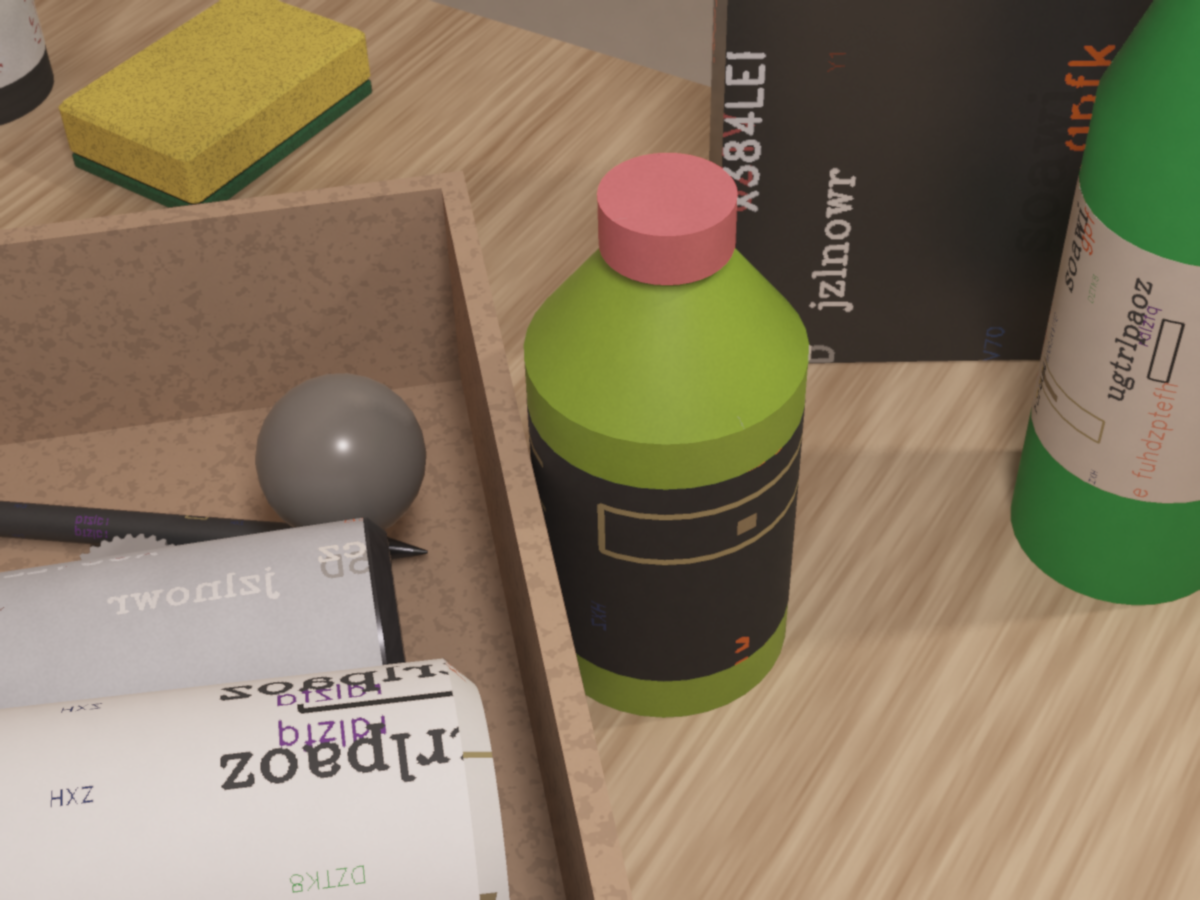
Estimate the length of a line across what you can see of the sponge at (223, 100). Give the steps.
Actual size ≈ 10.4 cm
Edge pixels: (102, 178), (342, 24)
Size in the image = sqrt((342 - 102)^2 + (178 - 24)^2) = 285 px
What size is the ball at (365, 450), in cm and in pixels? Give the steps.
Actual size ≈ 4.1 cm
Edge pixels: (256, 449), (425, 452)
Size in the image = sqrt((425 - 256)^2 + (452 - 449)^2) = 169 px
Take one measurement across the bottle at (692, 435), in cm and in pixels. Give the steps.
Actual size ≈ 6.3 cm
Edge pixels: (529, 435), (802, 435)
Size in the image = 802 - 529 = 273 px
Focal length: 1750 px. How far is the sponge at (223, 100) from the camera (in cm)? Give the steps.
Distance = focal length * actual size / size in the image = 1750 * 10.4 / 285 = 63.9 cm
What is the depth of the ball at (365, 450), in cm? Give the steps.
Distance = focal length * actual size / size in the image = 1750 * 4.1 / 169 = 42.5 cm
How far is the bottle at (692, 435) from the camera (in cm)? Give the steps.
Distance = focal length * actual size / size in the image = 1750 * 6.3 / 273 = 40.4 cm
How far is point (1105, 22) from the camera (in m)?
0.462
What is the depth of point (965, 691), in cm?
45.4
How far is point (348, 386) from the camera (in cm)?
43.3
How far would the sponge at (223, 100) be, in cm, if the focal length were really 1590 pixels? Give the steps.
Distance = focal length * actual size / size in the image = 1590 * 10.4 / 285 = 58.0 cm
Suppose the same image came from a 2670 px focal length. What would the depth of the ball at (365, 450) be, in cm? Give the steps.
Distance = focal length * actual size / size in the image = 2670 * 4.1 / 169 = 64.8 cm
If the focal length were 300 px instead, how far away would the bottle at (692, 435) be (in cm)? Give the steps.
Distance = focal length * actual size / size in the image = 300 * 6.3 / 273 = 6.9 cm
